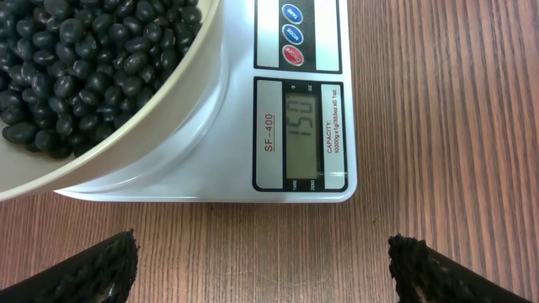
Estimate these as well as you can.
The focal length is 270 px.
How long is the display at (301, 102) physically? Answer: 5.1cm.
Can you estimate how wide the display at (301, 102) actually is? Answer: 1.9cm.
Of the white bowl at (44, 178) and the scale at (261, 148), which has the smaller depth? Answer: The white bowl.
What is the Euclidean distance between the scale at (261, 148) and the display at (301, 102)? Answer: 3.8cm.
